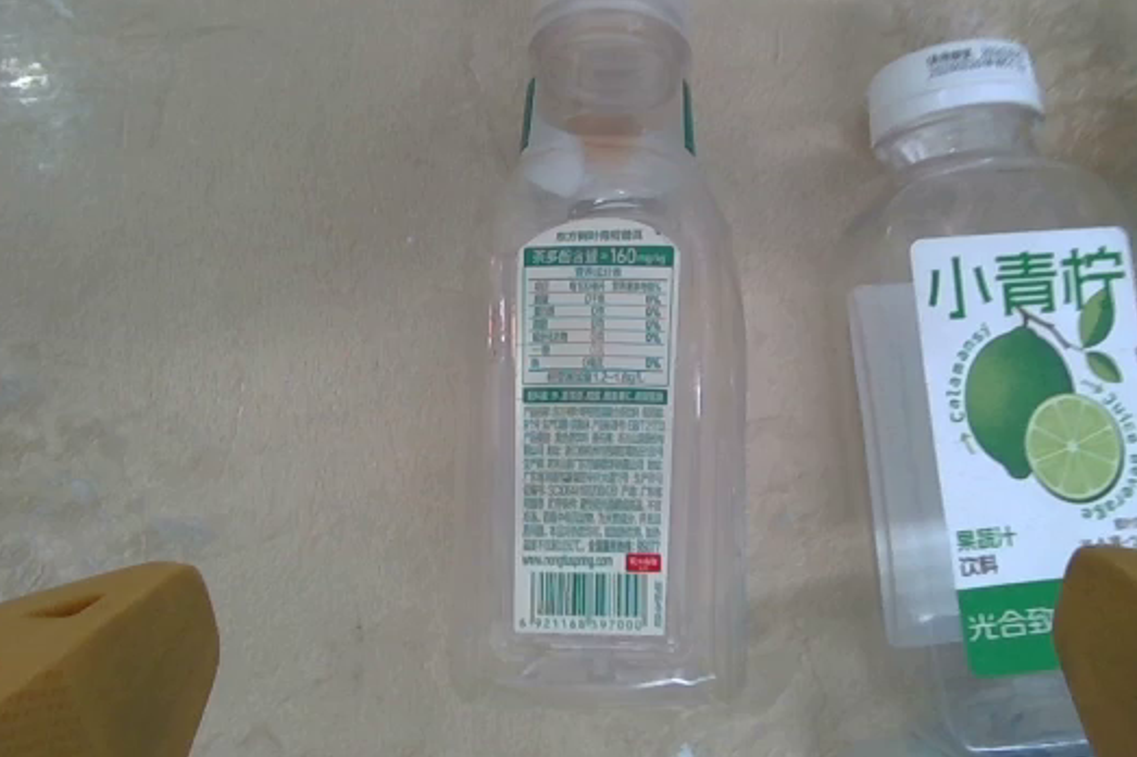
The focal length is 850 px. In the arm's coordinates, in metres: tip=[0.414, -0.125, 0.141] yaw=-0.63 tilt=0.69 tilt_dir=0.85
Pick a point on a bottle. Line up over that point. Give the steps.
Bottle: at (998, 336)
Spot straight below the gripper: (601, 551)
Offset right in the picture ~ 0.088 m
Offset up in the picture ~ 0.043 m
Picture right, in the arm's axes = (cos(yaw), sin(yaw)) = (cos(-0.63), sin(-0.63)) = (0.808, -0.589)
Picture up, in the arm's axes = (-sin(yaw), cos(yaw)) = (0.589, 0.808)
Move = offset right * picture right + offset up * picture up = 0.088 * (0.808, -0.589) + 0.043 * (0.589, 0.808) = (0.096, -0.017) m
Target = tip + move = (0.414, -0.125) + (0.096, -0.017) = (0.510, -0.142) m
Length of the move = sqrt(0.096**2 + (-0.017)**2) = 0.097 m
Already lined up (within 0.02 m)? 0.097 >= 0.02, so no
